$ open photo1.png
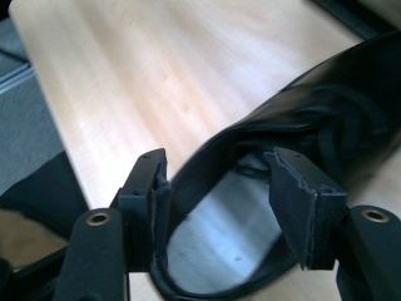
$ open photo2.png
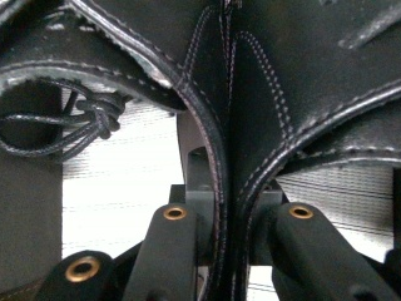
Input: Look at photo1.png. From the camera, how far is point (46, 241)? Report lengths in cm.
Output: The z-distance from the camera to point (46, 241) is 28 cm.
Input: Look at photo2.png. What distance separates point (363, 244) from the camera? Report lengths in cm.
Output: Seen from the camera, point (363, 244) lies at a depth of 21 cm.
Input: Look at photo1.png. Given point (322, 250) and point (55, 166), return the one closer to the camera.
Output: Depth-wise, of point (322, 250) and point (55, 166), the nearer is point (322, 250).
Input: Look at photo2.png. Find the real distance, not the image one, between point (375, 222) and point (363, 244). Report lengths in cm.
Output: In the real scene, point (375, 222) and point (363, 244) are separated by 2 cm, point to point.
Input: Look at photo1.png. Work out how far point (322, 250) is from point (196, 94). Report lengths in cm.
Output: Taking depth into account, point (322, 250) and point (196, 94) are 23 cm apart.
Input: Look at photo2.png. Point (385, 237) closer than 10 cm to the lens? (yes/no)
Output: no
